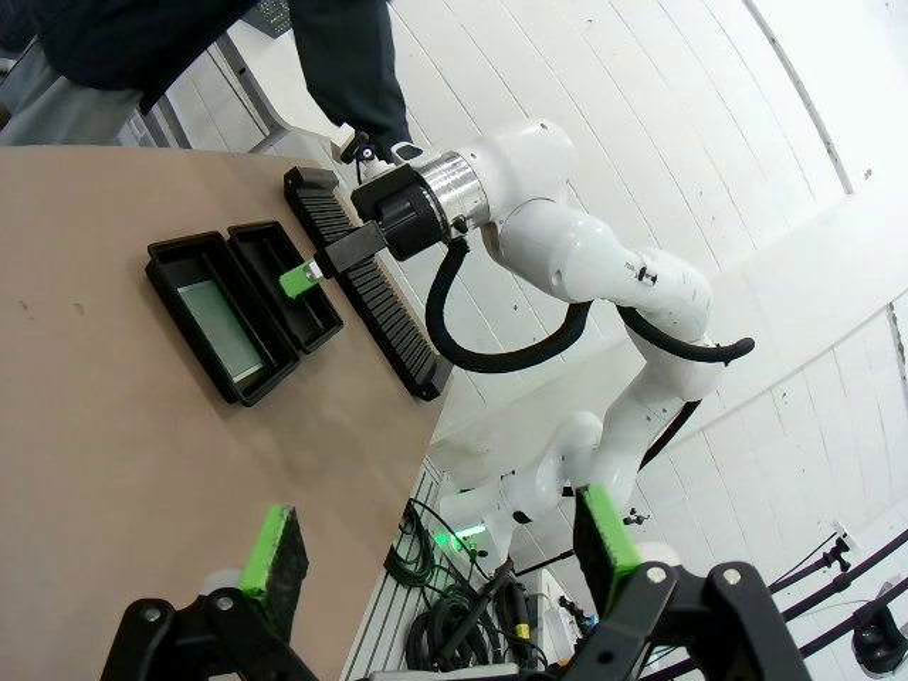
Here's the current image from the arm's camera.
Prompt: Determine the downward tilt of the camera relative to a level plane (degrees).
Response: 15°

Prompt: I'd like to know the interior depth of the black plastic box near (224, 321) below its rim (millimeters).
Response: 27 mm

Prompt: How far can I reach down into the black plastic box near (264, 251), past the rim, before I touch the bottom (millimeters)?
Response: 26 mm

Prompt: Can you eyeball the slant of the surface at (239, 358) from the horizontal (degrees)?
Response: 0°

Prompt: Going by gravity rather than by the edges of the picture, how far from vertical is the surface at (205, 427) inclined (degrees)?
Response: 90°

